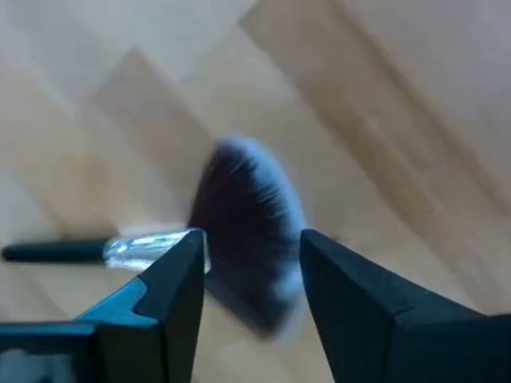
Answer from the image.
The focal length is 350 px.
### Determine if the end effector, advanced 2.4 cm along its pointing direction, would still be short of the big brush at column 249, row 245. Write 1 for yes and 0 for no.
0

